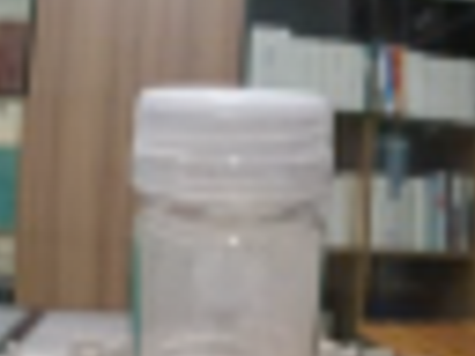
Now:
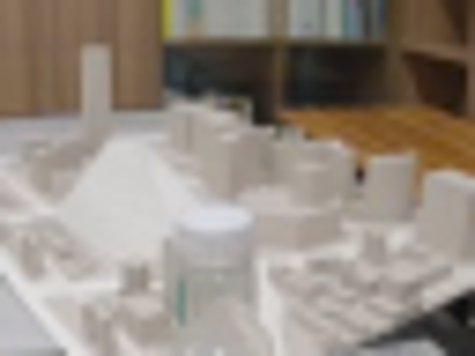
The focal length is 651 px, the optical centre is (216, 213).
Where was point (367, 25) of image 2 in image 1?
[453, 235]
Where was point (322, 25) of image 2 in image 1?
[407, 234]
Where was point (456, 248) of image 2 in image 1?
out of view
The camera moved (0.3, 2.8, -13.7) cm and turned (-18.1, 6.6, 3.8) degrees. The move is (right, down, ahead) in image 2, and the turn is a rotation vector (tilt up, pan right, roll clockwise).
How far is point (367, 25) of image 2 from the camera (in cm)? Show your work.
In image 1: (453, 235)
Lens distortion: too large to triangulate
Depth ≈ 248.9 cm
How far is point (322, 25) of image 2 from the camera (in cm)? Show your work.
In image 1: (407, 234)
Lens distortion: too large to triangulate
Depth ≈ 244.0 cm
